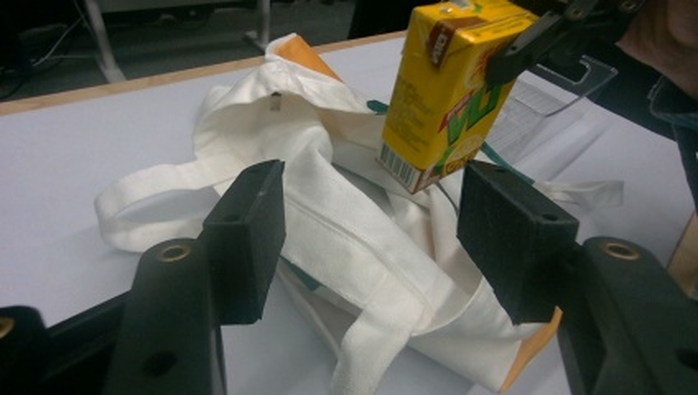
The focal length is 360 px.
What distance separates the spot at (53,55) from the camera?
1.532 m.
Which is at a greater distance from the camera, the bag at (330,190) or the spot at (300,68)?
The spot at (300,68).
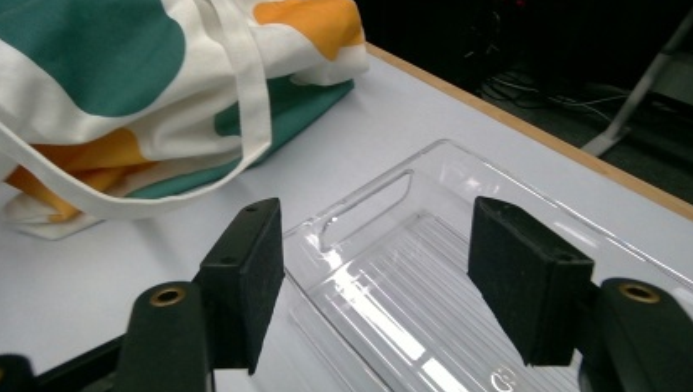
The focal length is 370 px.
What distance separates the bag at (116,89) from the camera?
0.256 m.
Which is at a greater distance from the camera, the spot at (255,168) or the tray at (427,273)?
The spot at (255,168).
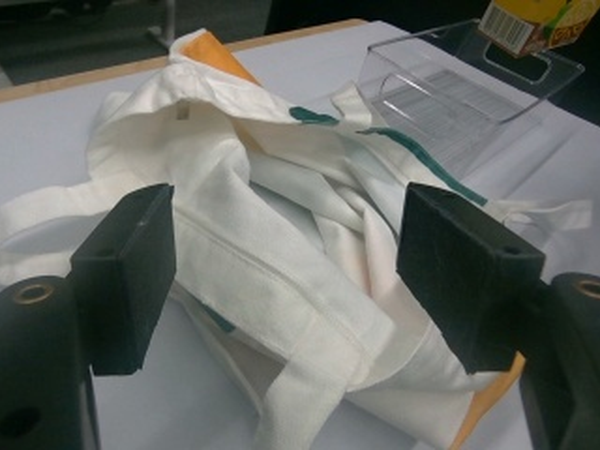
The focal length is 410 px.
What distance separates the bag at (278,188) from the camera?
0.342 m.
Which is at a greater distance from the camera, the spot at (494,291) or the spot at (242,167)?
The spot at (242,167).
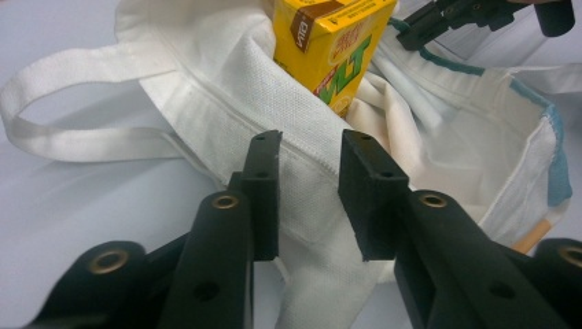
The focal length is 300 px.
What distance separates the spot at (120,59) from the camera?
0.188 m.
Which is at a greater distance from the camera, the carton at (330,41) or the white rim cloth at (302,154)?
The carton.
